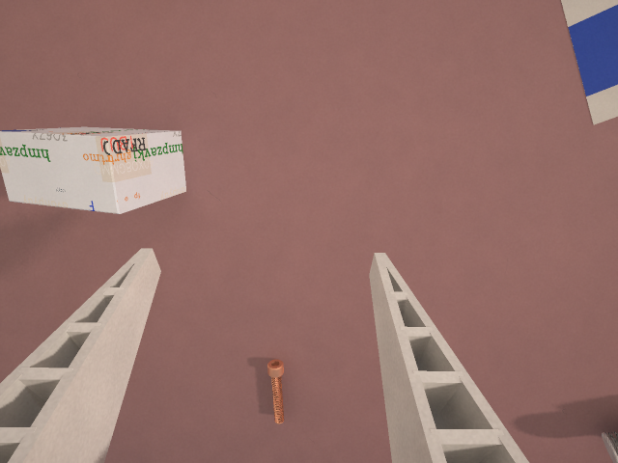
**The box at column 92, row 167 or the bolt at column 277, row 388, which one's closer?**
That's the box.

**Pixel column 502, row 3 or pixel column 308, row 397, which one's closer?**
That's pixel column 502, row 3.

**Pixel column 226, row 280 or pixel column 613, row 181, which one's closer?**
That's pixel column 613, row 181.

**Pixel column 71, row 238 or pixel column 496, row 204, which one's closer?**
That's pixel column 496, row 204.

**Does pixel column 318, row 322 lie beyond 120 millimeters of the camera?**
yep

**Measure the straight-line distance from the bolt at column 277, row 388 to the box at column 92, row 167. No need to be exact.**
Around 203 millimeters, point to point.

